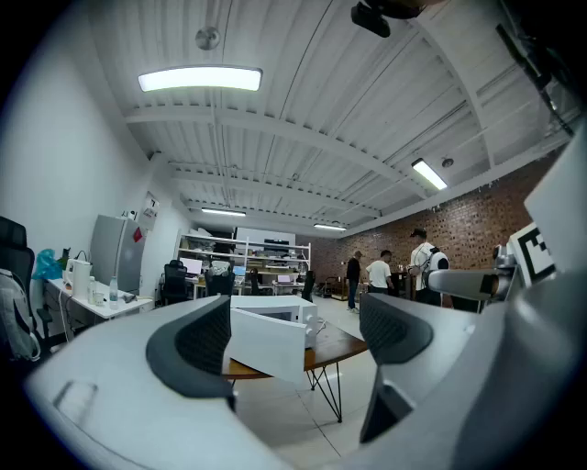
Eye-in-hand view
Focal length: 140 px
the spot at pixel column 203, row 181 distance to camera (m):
2.65
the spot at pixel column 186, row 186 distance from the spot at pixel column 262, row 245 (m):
2.90
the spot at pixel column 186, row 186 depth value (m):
3.04
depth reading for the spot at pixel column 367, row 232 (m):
4.73
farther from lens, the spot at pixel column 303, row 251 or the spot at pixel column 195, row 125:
spot at pixel column 303, row 251
